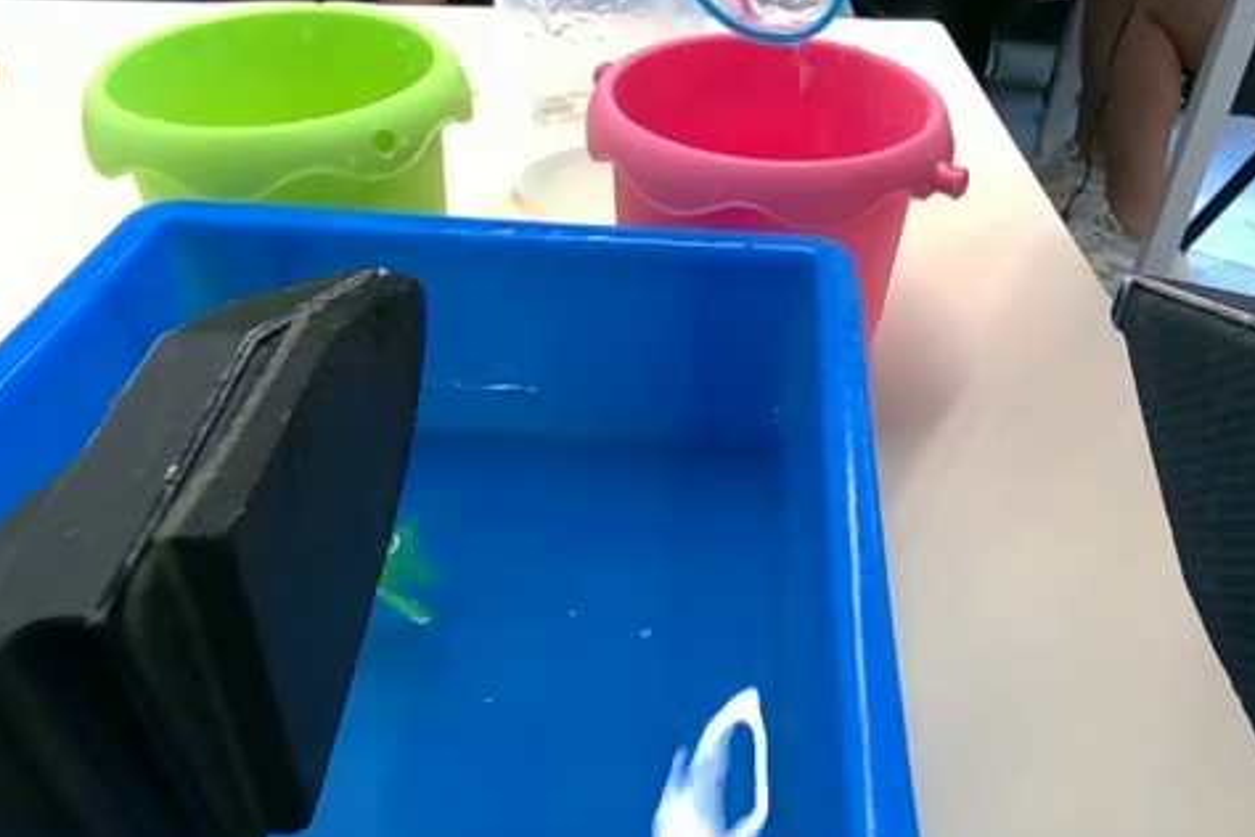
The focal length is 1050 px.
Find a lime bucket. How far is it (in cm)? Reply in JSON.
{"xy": [287, 136], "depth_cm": 30.8}
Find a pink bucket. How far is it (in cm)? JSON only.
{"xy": [724, 131], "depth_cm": 39.4}
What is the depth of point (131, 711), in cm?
5.7
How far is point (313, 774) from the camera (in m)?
0.07
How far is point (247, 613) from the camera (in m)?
0.06
